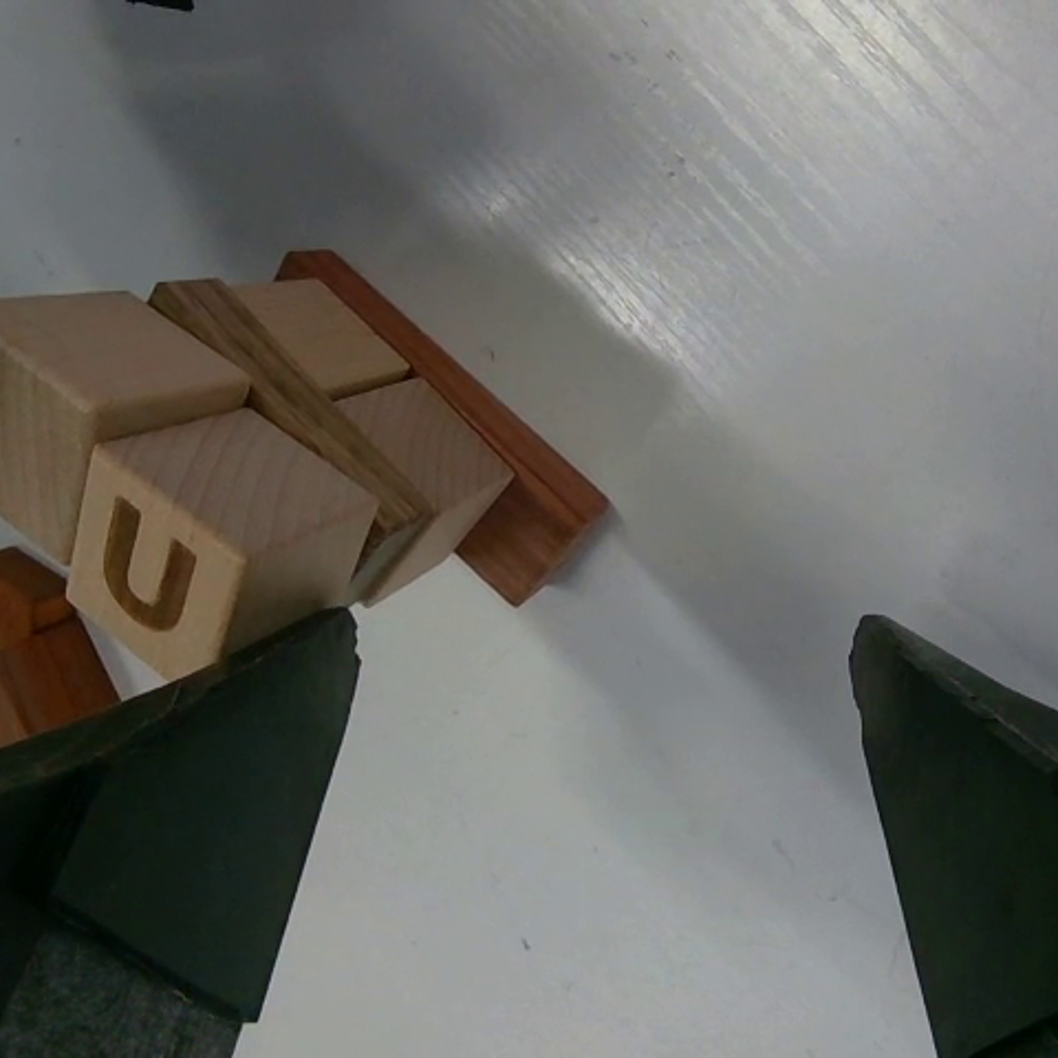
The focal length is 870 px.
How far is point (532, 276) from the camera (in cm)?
18.4
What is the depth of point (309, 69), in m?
0.19
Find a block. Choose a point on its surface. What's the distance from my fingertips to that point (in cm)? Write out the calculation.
Where the fingertips would meet: at (601, 631), depth ≈ 14.9 cm
Block: at (221, 534), depth ≈ 11.8 cm
Forward = object depth - fingertip depth = 11.8 - 14.9 = -3.1 cm
Right of the fingertips ≈ -5.1 cm
Down from the fingertips ≈ -1.7 cm
Total distance = √(forward² + right² + down²) = √((-3.1)² + (-5.1)² + (-1.7)²) = 6.2 cm
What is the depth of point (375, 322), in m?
0.19
